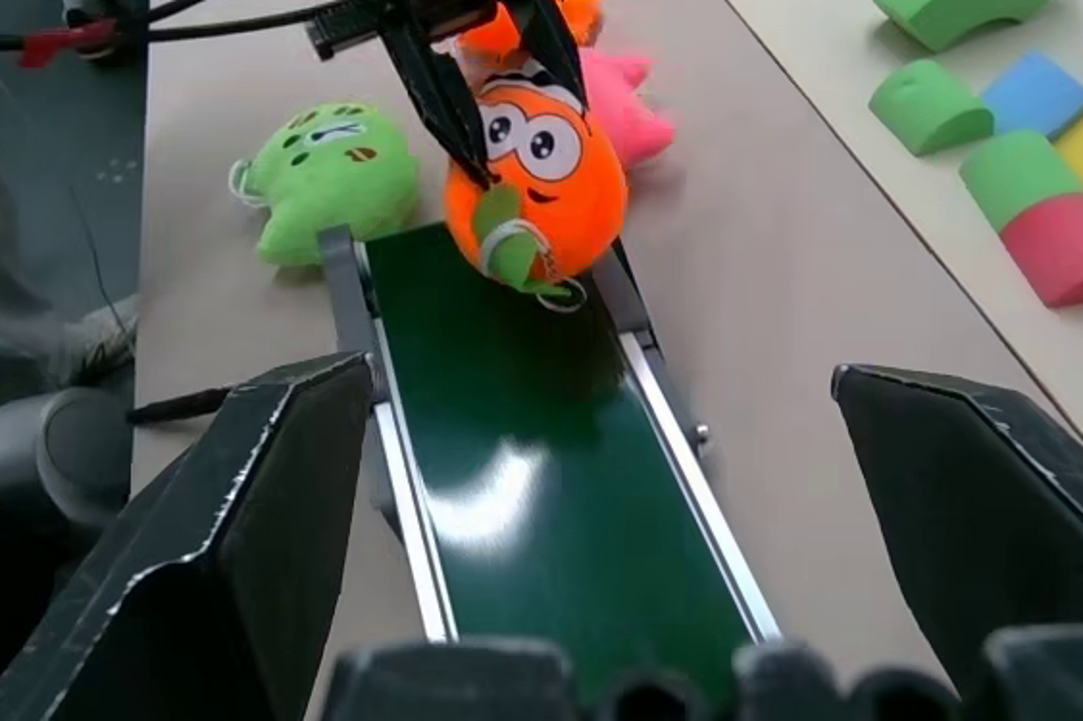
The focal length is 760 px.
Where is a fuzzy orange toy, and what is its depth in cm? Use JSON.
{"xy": [551, 214], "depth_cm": 25.1}
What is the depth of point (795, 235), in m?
0.385
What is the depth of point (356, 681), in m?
0.049
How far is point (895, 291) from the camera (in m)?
0.360
